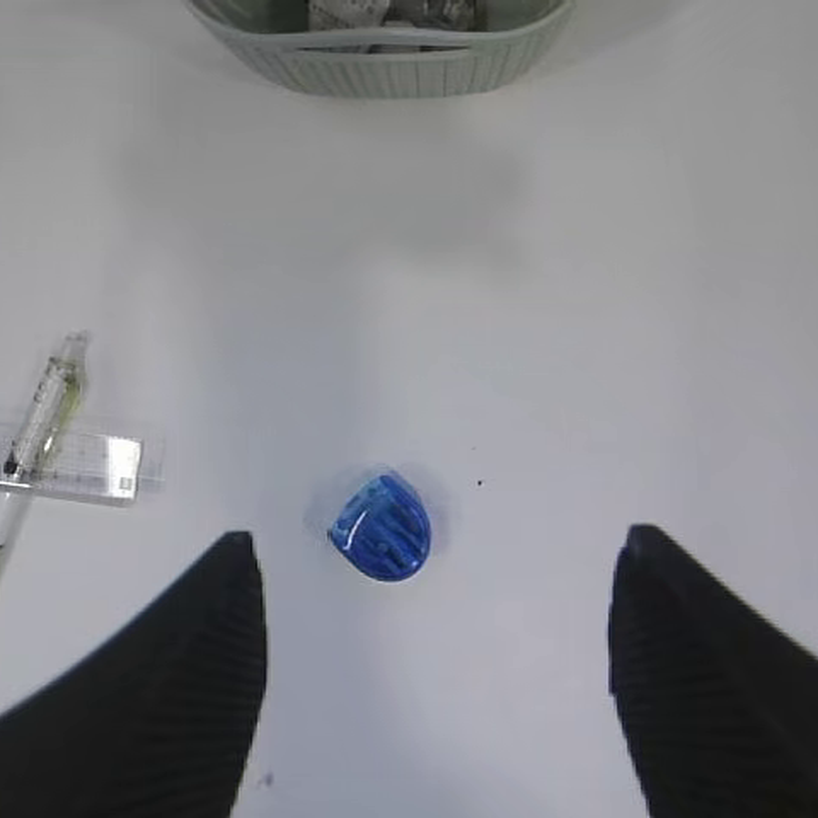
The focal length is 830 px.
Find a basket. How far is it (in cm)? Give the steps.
Position in the image: (329, 63)
Edge pixels: (229, 49), (547, 49)
Apparent size = 547 - 229 = 318 px
Physical size ≈ 11.6 cm
Depth = focal length · physical size / apparent size = 830 · 11.6 / 318 = 30.3 cm
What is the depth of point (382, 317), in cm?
37.0
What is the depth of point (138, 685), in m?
0.079
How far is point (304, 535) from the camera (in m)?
0.369
